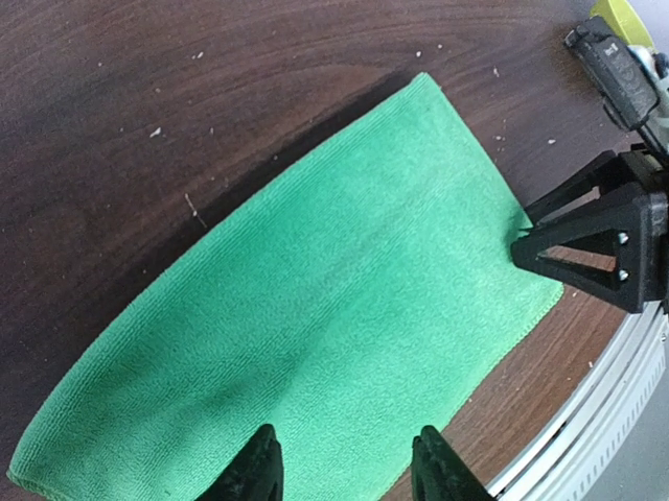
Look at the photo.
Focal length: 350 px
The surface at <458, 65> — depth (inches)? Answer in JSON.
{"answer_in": 7.9}
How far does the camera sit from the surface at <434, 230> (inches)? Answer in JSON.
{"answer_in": 6.7}
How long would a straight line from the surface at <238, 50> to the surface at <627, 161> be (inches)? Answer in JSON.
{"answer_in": 8.6}
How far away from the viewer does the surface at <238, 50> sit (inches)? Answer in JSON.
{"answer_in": 6.2}
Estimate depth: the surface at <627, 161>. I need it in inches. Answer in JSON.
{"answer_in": 5.7}
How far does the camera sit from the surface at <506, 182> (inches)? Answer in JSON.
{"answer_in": 8.2}
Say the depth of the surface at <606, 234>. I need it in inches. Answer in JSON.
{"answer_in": 6.9}
